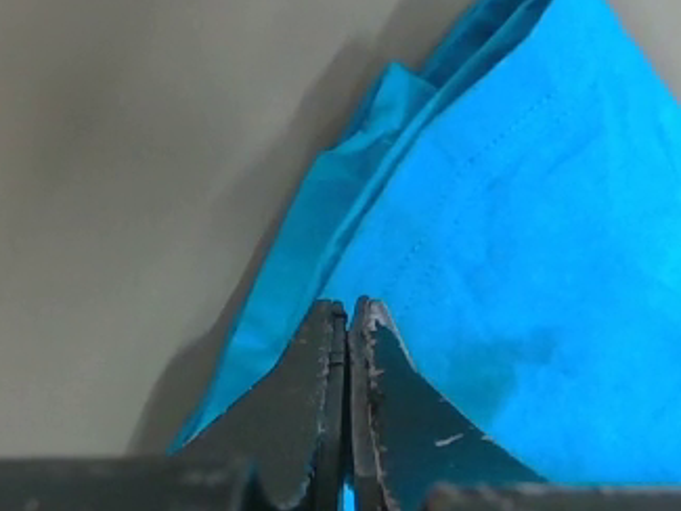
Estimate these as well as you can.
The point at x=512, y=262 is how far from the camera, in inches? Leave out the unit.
8.2
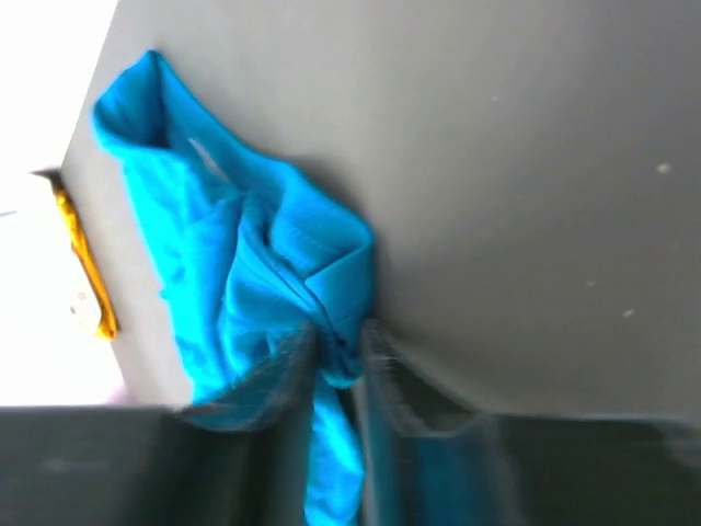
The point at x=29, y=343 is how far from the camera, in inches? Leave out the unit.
28.4
